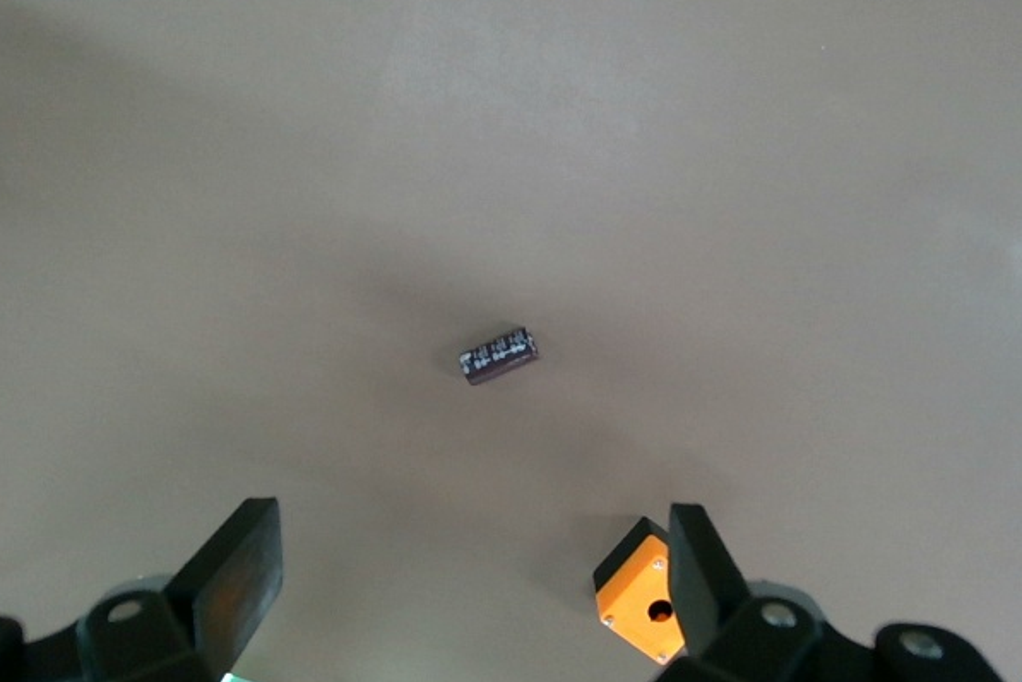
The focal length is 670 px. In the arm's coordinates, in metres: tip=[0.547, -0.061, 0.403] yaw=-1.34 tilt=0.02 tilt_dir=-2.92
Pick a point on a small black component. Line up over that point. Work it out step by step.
Small black component: at (483, 362)
Spot straight below the gripper: (507, 282)
Offset right in the image ~ -0.021 m
Offset up in the image ~ -0.063 m
Image right, in the arm's axes = (cos(yaw), sin(yaw)) = (cos(-1.34), sin(-1.34)) = (0.229, -0.973)
Image up, in the arm's axes = (-sin(yaw), cos(yaw)) = (0.973, 0.229)
Move = offset right * image right + offset up * image up = -0.021 * (0.229, -0.973) + (-0.063) * (0.973, 0.229) = (-0.066, 0.006) m
Goal = tip + move = (0.547, -0.061) + (-0.066, 0.006) = (0.481, -0.055) m
Length of the move = sqrt((-0.066)**2 + 0.006**2) = 0.066 m
Already lined up (within 0.02 m)? 0.066 >= 0.02, so no
